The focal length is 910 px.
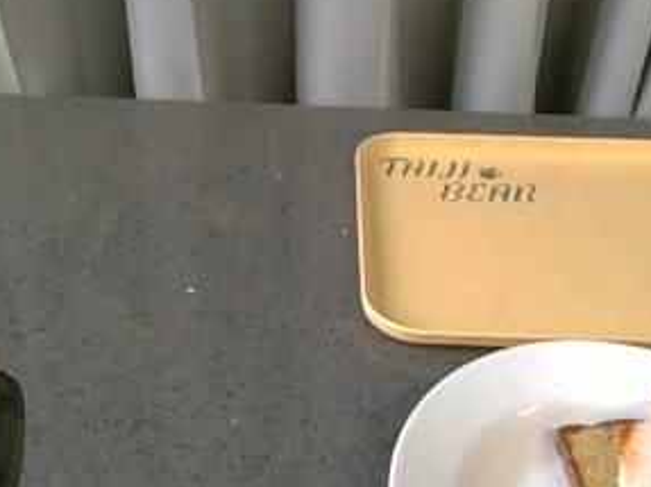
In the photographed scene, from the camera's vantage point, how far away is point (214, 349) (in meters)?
0.480

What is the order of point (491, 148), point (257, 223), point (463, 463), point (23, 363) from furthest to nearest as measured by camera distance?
point (491, 148) > point (257, 223) > point (23, 363) > point (463, 463)

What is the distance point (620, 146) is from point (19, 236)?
0.422 m

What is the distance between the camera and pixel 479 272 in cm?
53.9

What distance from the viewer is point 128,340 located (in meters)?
0.483

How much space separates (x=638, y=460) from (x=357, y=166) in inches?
12.50

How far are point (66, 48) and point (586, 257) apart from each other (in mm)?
443

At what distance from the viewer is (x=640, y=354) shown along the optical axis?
1.429 feet

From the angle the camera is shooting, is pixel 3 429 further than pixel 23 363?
No

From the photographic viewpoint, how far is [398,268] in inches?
21.29

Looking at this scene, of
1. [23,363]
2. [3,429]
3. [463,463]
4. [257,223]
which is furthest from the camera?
[257,223]

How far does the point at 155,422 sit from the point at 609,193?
35.4 centimetres

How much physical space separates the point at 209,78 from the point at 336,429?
0.376 metres

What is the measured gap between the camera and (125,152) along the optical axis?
66.6 cm

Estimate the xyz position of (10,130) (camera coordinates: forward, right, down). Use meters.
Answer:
(0.692, -0.245, -0.088)

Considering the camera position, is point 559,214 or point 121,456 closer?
point 121,456

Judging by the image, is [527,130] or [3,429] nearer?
[3,429]

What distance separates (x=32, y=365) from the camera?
46.6cm

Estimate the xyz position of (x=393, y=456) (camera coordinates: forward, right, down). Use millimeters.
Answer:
(382, 28, 89)

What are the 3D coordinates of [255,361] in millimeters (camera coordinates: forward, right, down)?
(473, -37, 61)

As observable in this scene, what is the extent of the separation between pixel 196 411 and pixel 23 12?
1.290 ft

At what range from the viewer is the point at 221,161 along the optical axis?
659mm

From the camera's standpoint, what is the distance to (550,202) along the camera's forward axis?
0.608 m
